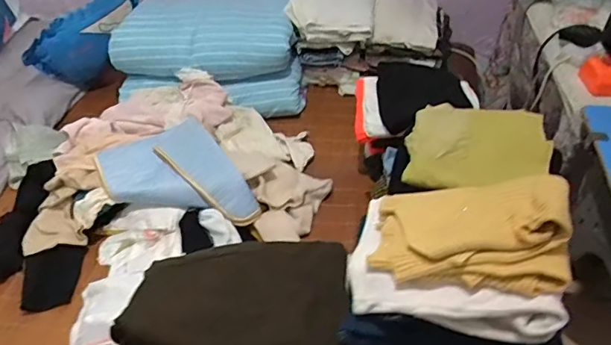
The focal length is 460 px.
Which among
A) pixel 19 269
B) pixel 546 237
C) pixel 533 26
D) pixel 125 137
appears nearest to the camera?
pixel 546 237

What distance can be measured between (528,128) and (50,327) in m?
1.126

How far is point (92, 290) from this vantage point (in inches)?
44.39

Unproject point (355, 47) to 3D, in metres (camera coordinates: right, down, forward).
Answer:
(0.177, -0.440, 1.620)

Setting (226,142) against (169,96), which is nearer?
(226,142)

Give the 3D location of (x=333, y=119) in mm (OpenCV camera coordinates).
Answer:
(95, -181, 1565)

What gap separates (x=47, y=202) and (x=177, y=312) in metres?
0.740

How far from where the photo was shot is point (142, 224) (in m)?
1.241

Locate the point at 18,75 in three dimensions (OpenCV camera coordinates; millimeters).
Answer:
(-1090, -369, 1744)

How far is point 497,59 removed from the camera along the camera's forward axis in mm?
1910

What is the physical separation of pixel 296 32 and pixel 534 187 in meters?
1.156

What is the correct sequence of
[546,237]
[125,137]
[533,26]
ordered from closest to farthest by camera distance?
1. [546,237]
2. [125,137]
3. [533,26]

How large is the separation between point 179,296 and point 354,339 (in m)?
0.287

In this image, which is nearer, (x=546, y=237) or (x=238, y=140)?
(x=546, y=237)

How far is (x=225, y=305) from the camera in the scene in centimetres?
75.4

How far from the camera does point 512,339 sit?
60.1 centimetres

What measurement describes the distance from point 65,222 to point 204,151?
408mm

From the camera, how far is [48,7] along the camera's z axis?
2.084 m

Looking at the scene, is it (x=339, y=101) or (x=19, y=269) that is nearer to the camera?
(x=19, y=269)

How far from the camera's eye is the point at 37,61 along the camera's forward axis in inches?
66.59

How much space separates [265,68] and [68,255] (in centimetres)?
82.7

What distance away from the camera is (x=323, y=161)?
1.599 metres

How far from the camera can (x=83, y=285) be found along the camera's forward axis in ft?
3.885
